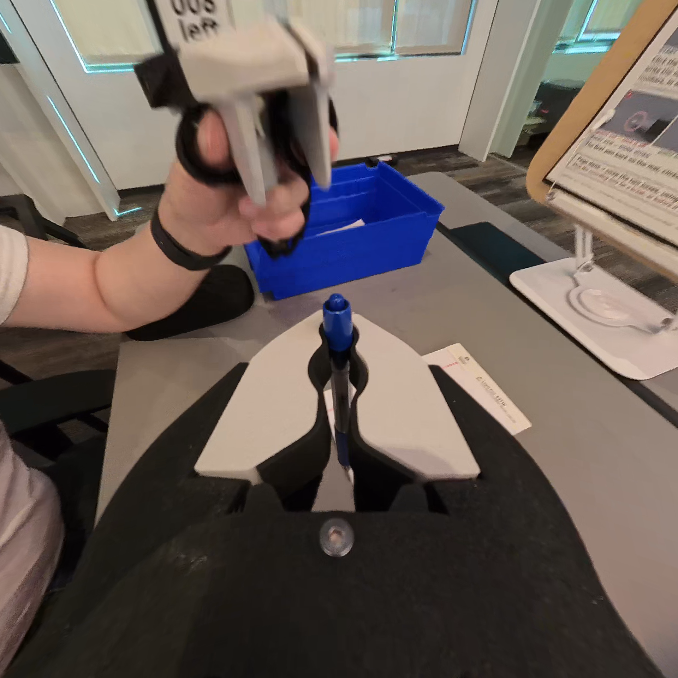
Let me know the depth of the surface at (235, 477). 6.1 centimetres
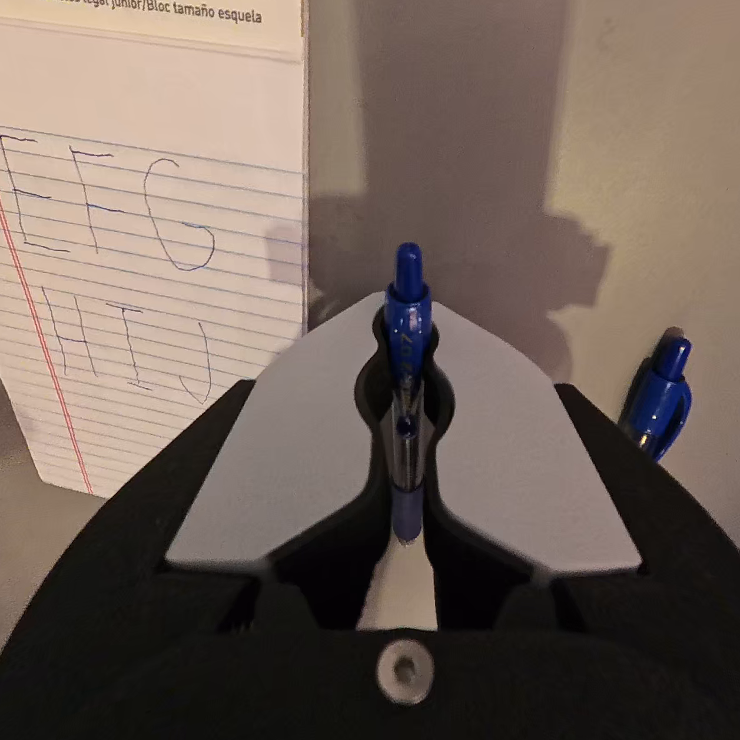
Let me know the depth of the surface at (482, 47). 10.3 centimetres
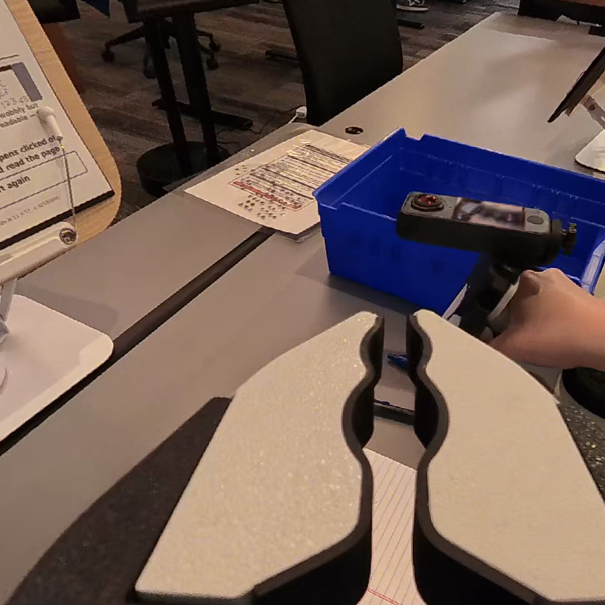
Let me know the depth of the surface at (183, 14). 100.1 centimetres
